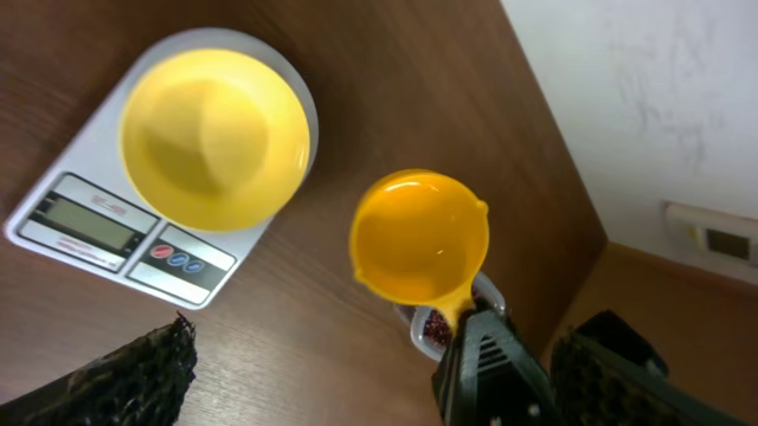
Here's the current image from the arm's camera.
In which direction and by how much should the end effector translate sideways to align with the yellow scoop at [419, 232], in cm? Count right as positive.
2.1
In which direction and by how much should the end effector translate sideways to align with the scale at [83, 220], in cm? Count right as positive.
-21.2
Is the gripper going to be short of the scale at [83, 220] even after moving 30 cm in the direction it points? Answer yes or no.
No
How far forward must the end effector still travel before its fingertips come level with the yellow scoop at [419, 232], in cm?
10.0
